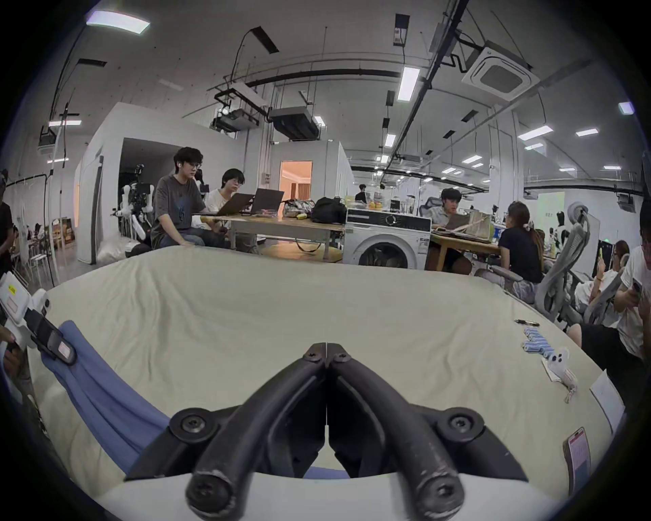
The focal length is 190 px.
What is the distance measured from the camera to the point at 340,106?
5.67 meters

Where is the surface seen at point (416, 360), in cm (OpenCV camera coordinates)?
(17.5, 19.2, 31.3)

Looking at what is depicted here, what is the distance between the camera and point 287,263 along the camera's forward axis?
91.1cm

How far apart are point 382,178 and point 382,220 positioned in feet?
23.34

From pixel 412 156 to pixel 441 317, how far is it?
331.85 inches

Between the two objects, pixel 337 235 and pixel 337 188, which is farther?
pixel 337 188

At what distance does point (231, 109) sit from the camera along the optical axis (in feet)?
12.83

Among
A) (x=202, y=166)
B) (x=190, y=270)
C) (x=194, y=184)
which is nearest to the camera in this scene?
(x=190, y=270)

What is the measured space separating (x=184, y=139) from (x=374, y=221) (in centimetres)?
513.1

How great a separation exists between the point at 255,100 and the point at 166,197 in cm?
403.5

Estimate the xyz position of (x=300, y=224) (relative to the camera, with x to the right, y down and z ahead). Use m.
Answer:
(-0.141, -0.207, 1.090)

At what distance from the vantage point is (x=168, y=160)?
361.4cm

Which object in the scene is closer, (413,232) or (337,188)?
(413,232)

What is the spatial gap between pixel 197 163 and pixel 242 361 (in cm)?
158.1

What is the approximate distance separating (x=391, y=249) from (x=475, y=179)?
8.16m

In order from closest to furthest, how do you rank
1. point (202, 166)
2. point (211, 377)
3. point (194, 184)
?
point (211, 377) < point (194, 184) < point (202, 166)

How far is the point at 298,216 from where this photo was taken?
4.303ft

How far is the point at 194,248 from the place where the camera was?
3.384 ft

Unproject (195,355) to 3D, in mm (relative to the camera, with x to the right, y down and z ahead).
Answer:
(-237, 172, 273)

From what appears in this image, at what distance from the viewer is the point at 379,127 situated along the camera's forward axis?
6.56 metres

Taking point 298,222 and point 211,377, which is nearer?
point 211,377

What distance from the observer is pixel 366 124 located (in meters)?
6.60

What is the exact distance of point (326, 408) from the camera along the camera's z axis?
7.7 centimetres
